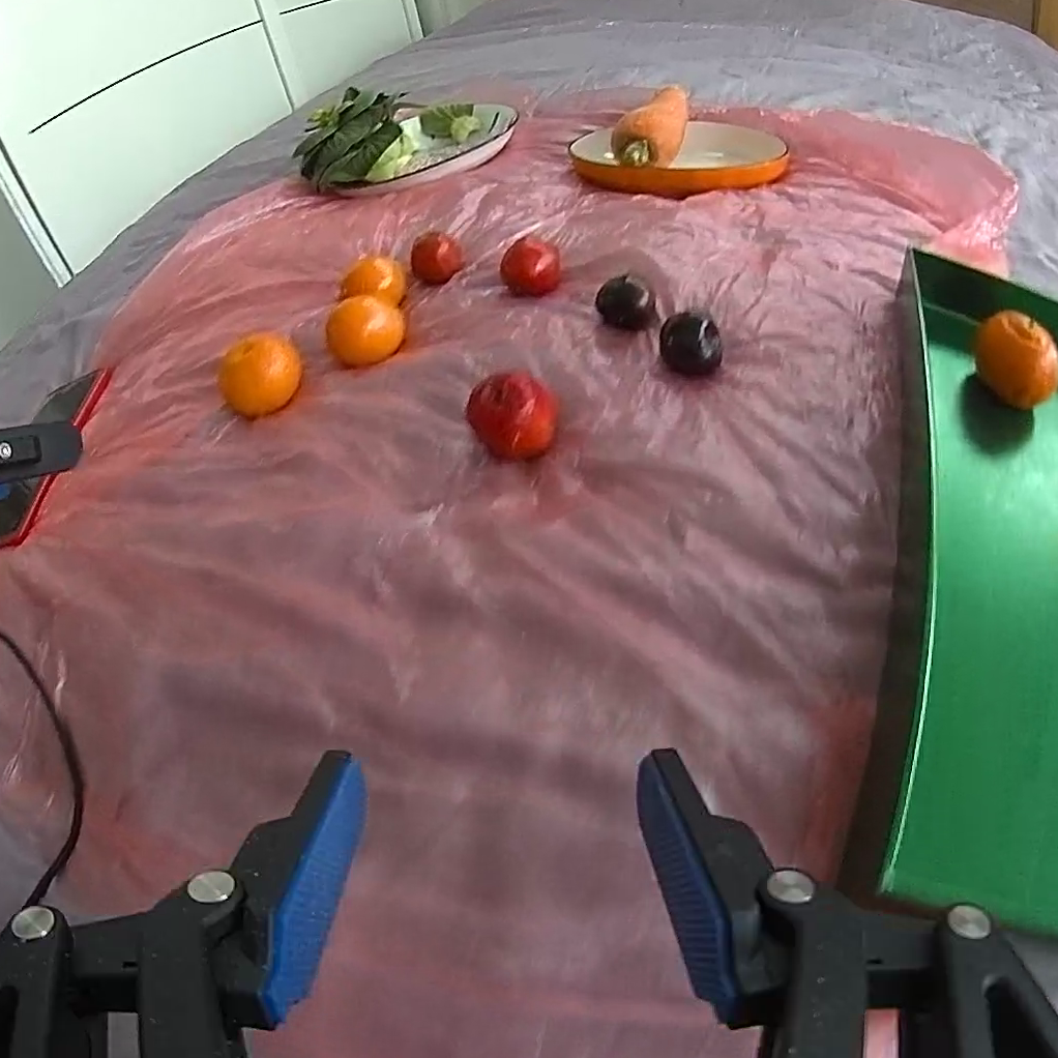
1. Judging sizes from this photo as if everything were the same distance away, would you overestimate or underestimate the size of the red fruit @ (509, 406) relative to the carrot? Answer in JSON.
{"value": "overestimate"}
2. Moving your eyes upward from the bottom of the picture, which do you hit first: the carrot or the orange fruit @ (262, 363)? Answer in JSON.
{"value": "the orange fruit"}
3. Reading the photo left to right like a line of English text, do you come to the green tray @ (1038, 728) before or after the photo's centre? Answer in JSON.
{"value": "after"}
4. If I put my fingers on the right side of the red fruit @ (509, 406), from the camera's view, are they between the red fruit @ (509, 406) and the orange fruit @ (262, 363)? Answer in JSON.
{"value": "no"}
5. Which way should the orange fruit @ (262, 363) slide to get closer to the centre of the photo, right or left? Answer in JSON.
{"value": "right"}
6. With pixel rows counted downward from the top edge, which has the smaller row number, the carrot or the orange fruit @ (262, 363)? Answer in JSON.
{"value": "the carrot"}
